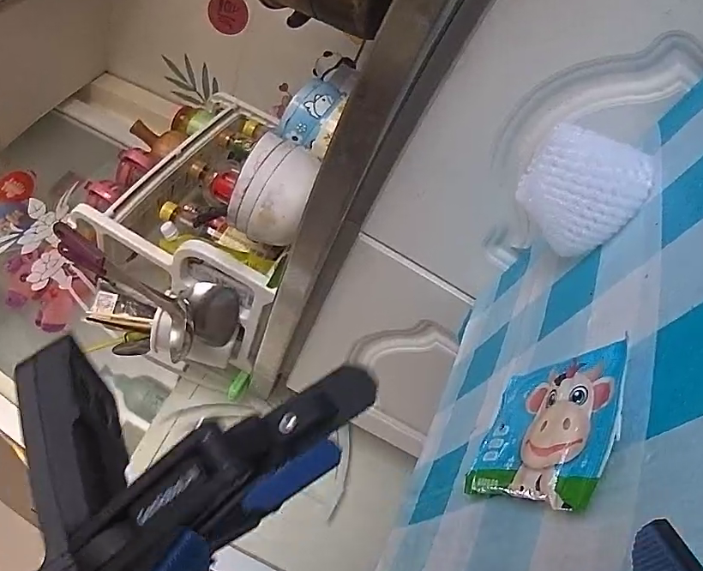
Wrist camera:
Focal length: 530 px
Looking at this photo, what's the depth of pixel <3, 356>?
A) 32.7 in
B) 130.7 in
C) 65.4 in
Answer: A
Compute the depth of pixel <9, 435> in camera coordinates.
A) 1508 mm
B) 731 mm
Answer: B
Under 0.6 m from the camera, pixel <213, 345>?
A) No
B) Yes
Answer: A
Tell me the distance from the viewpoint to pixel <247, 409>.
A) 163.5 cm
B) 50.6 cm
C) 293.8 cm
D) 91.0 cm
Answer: D
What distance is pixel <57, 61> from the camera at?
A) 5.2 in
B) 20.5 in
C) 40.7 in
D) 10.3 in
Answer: C
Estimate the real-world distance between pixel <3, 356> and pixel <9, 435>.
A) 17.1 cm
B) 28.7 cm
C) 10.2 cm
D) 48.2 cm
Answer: A
